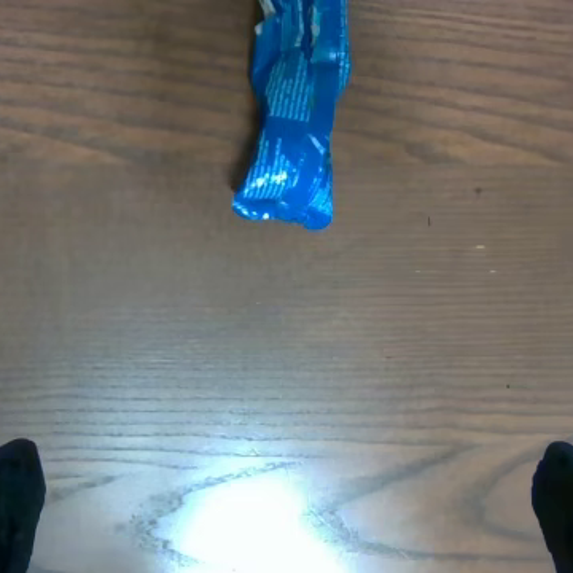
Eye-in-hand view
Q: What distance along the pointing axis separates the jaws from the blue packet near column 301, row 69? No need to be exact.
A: Estimated 0.23 metres.
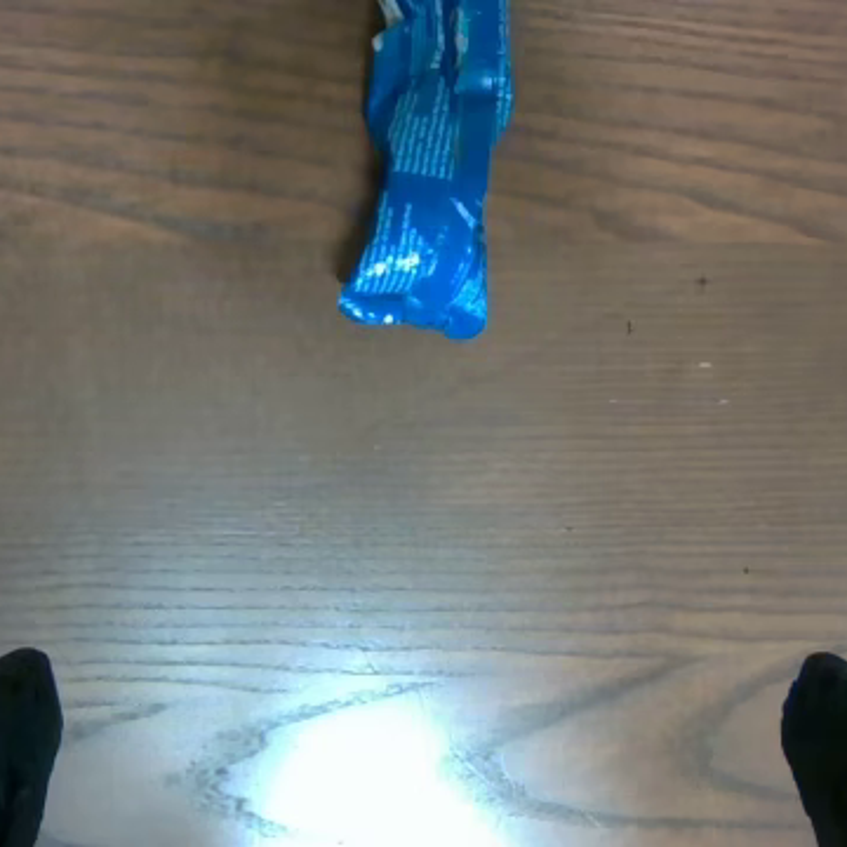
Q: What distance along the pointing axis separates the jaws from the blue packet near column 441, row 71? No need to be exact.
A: Estimated 0.24 metres.
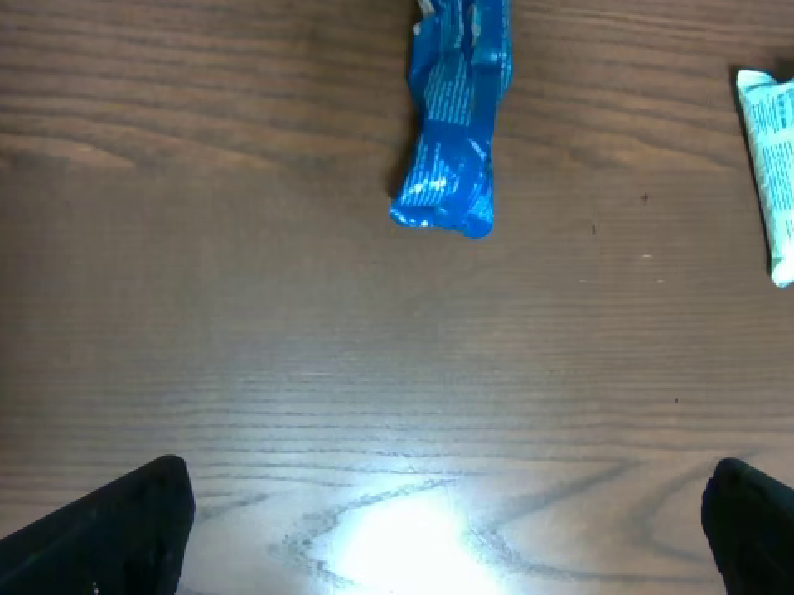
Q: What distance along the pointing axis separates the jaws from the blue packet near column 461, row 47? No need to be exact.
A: Estimated 0.24 metres.
